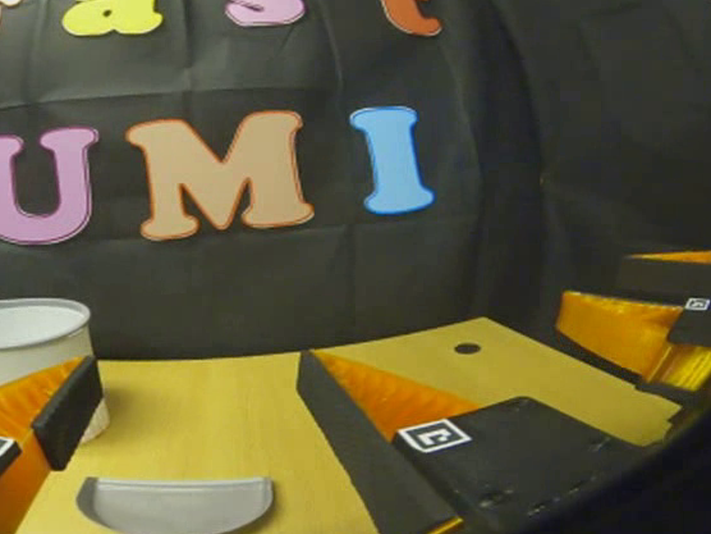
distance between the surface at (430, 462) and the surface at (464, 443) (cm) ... 1
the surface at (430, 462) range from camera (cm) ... 7
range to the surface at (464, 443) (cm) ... 8
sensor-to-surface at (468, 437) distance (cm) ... 8
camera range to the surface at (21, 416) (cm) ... 7
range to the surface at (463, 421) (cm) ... 8
